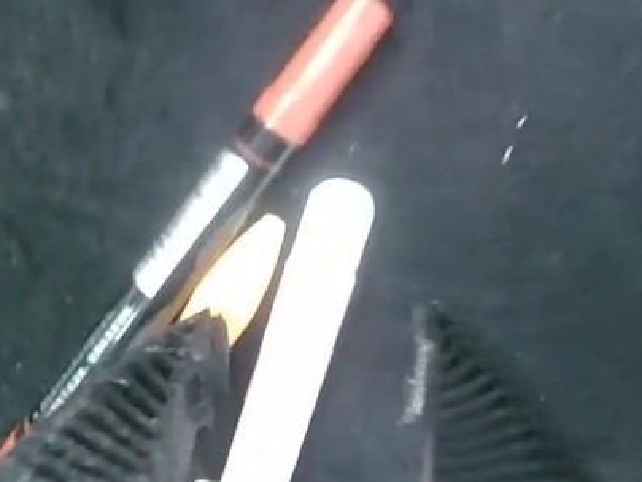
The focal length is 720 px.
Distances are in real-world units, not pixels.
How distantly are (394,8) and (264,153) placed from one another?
33 millimetres

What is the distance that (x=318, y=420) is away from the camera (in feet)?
0.470

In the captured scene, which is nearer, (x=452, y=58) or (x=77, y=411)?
(x=77, y=411)

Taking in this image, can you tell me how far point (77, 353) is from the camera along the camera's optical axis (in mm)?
139

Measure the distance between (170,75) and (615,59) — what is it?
7.7cm

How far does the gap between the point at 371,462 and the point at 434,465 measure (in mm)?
56

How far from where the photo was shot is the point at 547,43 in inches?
4.95

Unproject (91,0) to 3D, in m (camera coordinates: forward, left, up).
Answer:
(0.122, 0.039, 0.041)

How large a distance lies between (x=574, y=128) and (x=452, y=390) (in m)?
0.054

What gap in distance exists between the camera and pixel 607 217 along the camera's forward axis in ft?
0.440

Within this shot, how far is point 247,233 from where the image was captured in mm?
131

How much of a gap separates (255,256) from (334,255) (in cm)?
1.5

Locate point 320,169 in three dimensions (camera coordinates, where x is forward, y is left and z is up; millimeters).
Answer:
(130, 0, 13)

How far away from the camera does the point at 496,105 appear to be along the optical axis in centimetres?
12.8

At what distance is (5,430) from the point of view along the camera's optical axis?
14.3 cm

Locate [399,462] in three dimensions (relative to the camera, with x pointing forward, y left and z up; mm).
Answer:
(147, -16, -44)

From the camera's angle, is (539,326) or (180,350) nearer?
(180,350)

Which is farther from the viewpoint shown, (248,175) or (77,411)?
(248,175)

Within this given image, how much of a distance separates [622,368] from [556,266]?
25 millimetres

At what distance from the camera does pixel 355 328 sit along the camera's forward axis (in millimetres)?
139

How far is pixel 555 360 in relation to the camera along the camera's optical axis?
0.465 ft
